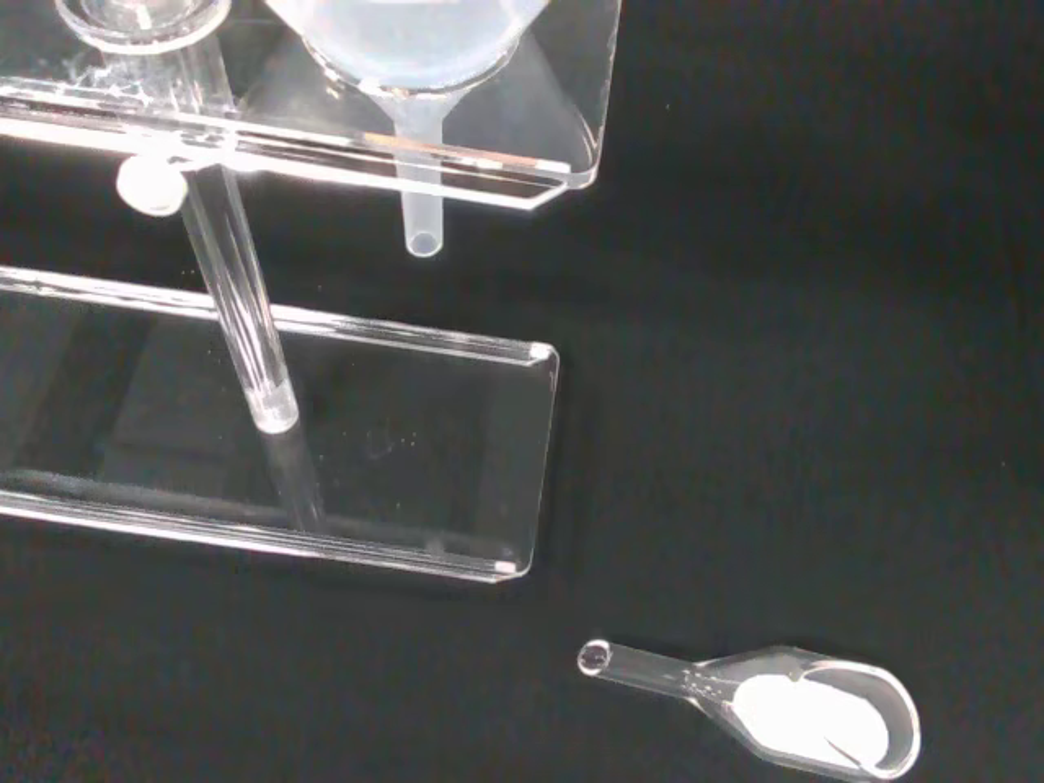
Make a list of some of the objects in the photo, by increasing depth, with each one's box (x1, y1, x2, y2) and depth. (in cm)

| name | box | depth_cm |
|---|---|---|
| translucent plastic funnel | [268, 0, 550, 258] | 18.7 |
| glass weighing funnel | [55, 0, 299, 434] | 20.1 |
| white powder | [732, 675, 889, 770] | 31.7 |
| glass weighing funnel | [577, 639, 920, 781] | 31.8 |
| clear acrylic stand | [0, 0, 620, 581] | 36.5 |

